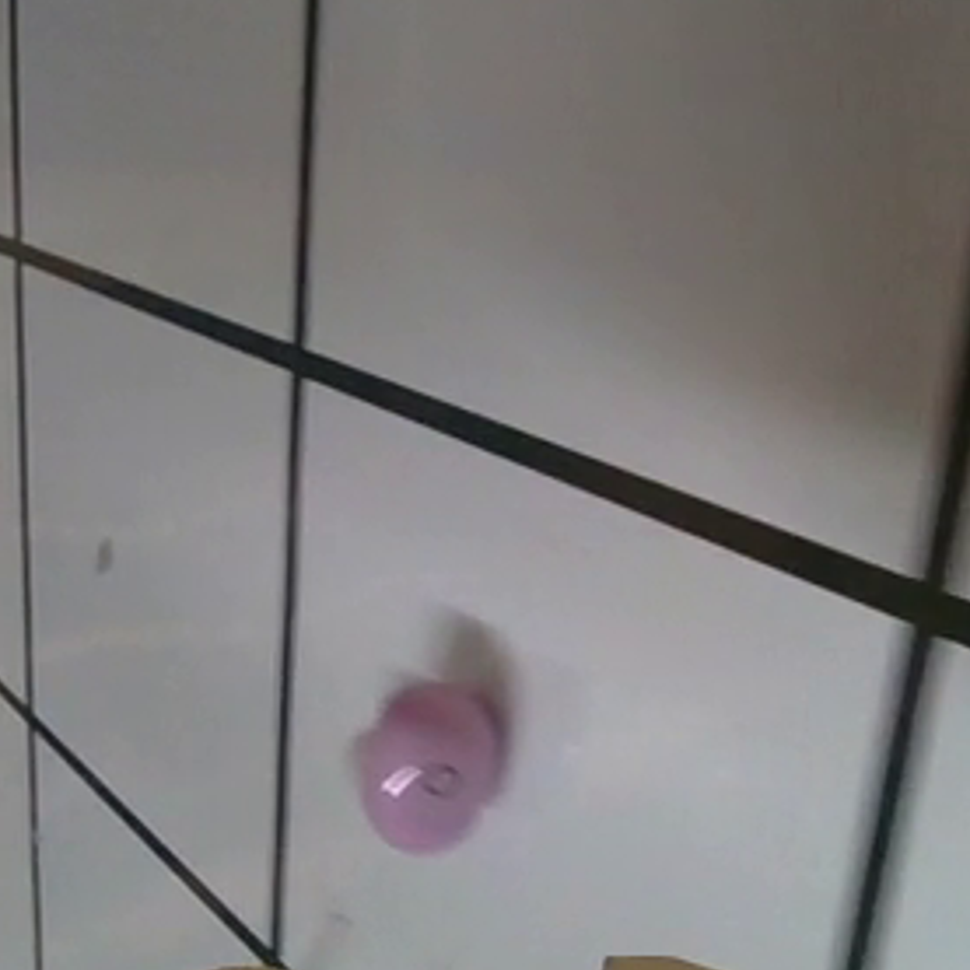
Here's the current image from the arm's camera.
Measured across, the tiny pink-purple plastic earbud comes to 0.018 m.
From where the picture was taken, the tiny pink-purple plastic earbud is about 0.168 m away.
